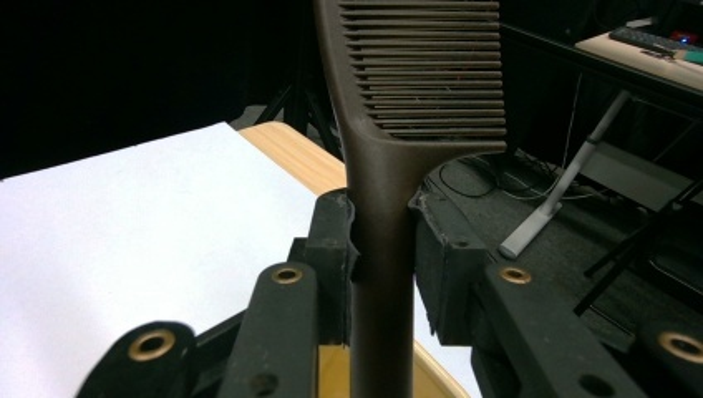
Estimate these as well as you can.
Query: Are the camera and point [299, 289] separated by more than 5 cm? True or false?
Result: True.
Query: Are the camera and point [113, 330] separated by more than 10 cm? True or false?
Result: True.
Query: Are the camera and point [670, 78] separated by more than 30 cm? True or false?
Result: True.
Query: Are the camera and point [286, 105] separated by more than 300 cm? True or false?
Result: False.
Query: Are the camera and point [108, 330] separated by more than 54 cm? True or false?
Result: False.
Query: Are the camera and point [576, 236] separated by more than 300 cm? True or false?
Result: False.
